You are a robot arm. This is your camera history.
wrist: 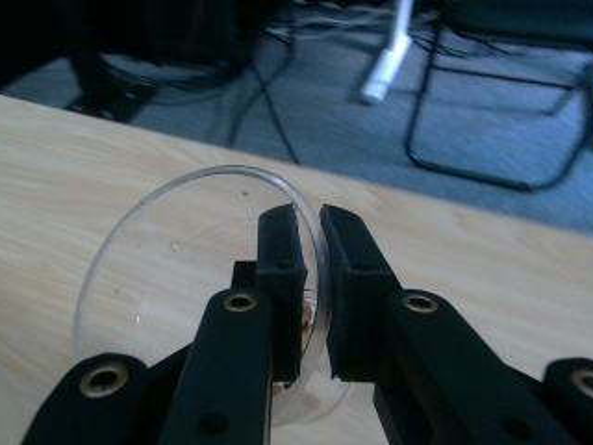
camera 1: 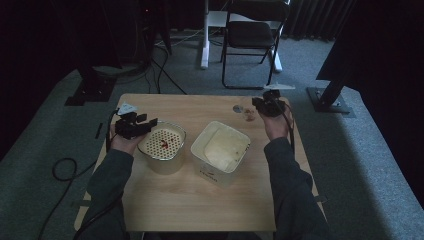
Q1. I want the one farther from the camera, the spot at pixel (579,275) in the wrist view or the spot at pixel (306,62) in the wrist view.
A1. spot at pixel (306,62) in the wrist view

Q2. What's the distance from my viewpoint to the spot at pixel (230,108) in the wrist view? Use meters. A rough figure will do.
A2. 1.5

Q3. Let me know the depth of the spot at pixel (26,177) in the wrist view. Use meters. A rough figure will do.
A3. 0.4

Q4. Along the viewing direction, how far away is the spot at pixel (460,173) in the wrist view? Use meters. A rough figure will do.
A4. 1.3

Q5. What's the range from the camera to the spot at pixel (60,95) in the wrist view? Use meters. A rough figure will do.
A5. 1.6

